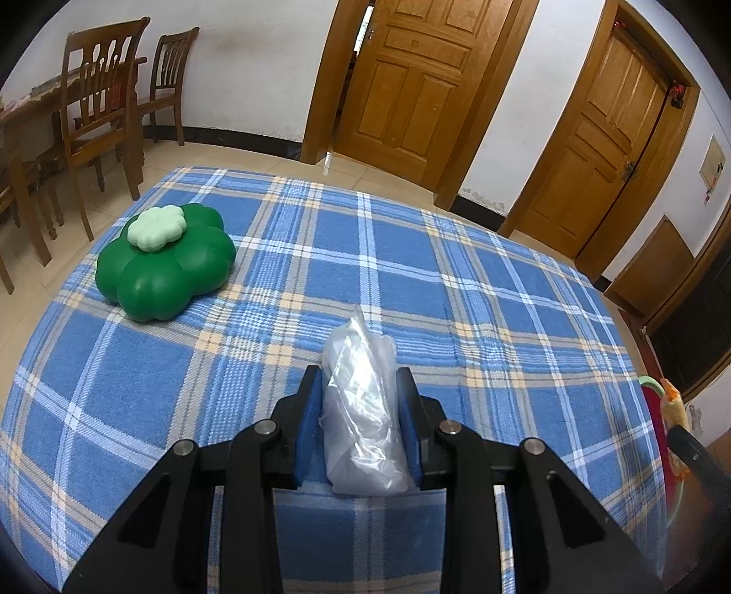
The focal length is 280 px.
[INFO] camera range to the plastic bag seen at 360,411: 3.8 in
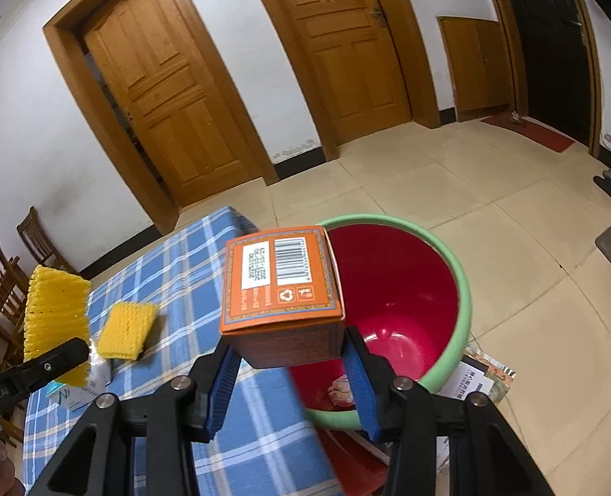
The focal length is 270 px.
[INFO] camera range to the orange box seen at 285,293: 3.6 in
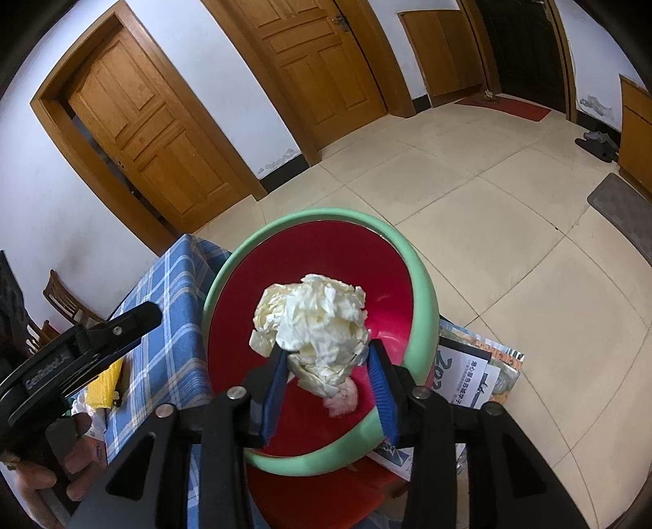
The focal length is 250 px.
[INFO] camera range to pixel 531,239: 25.4 in
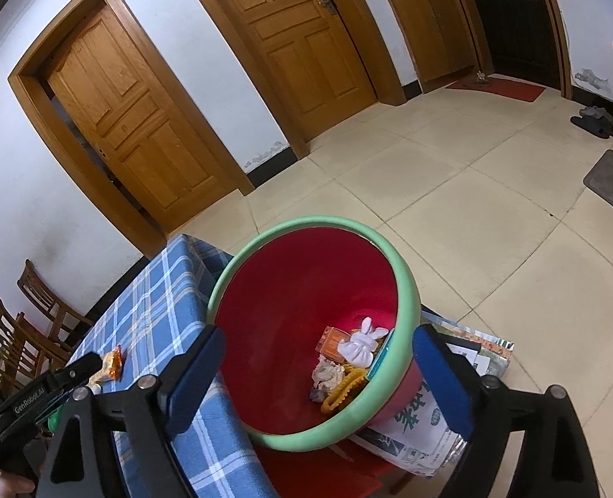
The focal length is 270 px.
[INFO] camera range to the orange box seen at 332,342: 16.4 in
